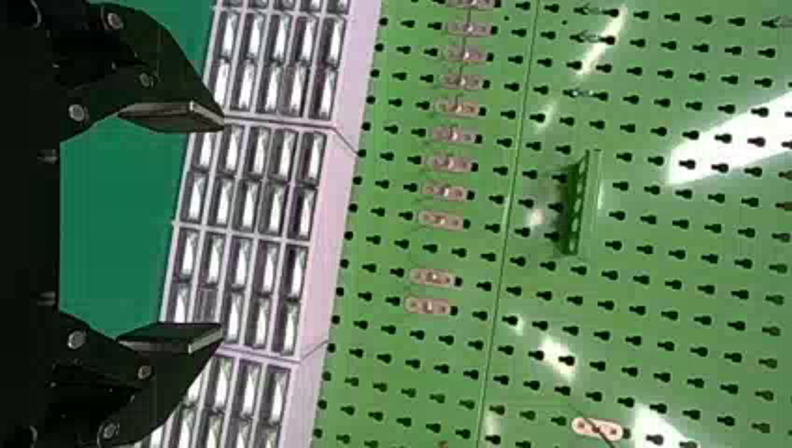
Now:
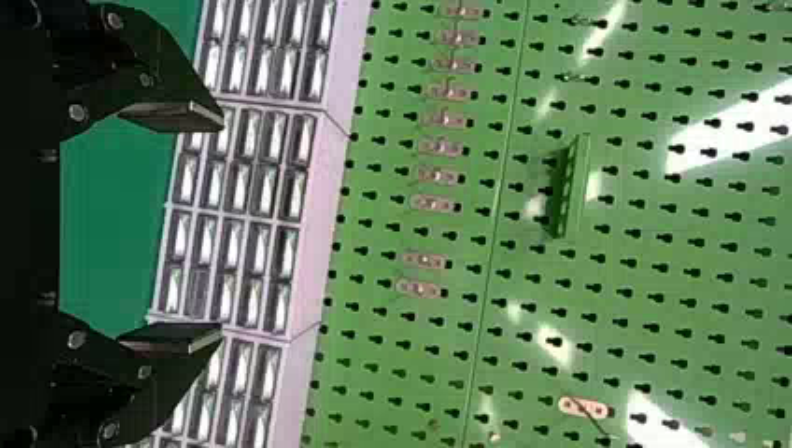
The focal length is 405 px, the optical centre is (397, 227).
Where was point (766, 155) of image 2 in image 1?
[779, 170]
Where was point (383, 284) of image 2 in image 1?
[392, 302]
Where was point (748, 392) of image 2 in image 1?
[767, 413]
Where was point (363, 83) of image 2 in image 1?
[371, 99]
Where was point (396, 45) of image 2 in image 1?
[404, 62]
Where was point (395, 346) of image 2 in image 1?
[404, 365]
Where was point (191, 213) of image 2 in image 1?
[199, 231]
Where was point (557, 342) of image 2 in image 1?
[569, 361]
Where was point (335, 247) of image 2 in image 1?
[343, 264]
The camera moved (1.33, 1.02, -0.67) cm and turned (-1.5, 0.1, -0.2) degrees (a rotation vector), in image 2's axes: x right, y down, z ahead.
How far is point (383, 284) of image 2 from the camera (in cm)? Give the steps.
In image 1: (392, 302)
Lens distortion: small
Without the rotation = (392, 302) rotated by (1.5, -0.1, 0.2) degrees = (391, 291)
Parallax in x = 391 − 383 = 8 px, too small to triangulate
Depth by eye ≈ 72.5 cm
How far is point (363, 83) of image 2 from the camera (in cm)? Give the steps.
In image 1: (371, 99)
Lens distortion: small
Without the rotation = (371, 99) rotated by (1.5, -0.1, 0.2) degrees = (371, 87)
Parallax in x = 371 − 363 = 8 px, too small to triangulate
Depth by eye ≈ 73.8 cm
